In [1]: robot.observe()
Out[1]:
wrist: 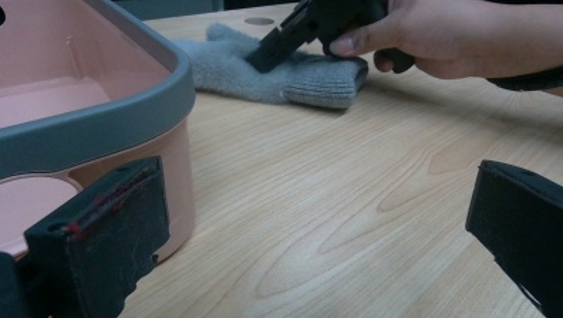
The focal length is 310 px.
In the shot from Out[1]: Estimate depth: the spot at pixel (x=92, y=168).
3.8 in

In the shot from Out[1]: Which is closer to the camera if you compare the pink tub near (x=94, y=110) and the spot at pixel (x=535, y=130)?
The pink tub near (x=94, y=110)

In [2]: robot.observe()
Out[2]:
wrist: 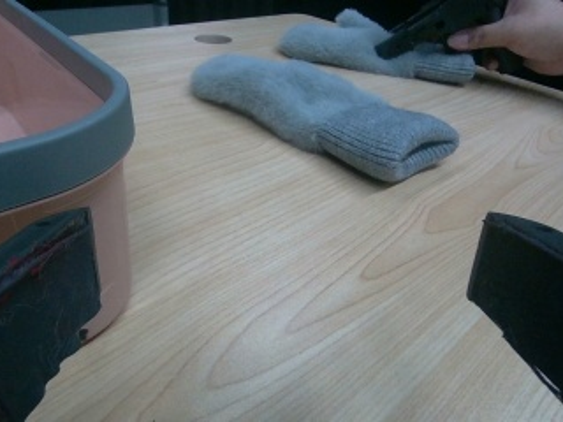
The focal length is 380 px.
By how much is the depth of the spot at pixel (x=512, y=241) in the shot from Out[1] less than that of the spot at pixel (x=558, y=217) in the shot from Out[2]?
7.0 in

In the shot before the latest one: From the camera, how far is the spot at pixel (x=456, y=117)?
11.2 in

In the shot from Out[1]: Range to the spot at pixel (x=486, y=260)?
6.3 in

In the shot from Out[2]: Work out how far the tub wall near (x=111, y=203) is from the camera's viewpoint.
4.7 in

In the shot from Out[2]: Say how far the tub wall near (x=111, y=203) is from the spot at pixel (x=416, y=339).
5.2 in

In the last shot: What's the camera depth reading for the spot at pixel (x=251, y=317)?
6.4 in

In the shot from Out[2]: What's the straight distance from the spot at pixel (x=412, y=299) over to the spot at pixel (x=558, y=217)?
5.4 in

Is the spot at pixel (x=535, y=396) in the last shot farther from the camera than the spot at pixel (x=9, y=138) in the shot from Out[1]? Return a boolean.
True

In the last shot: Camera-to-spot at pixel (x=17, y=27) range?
7.5 in

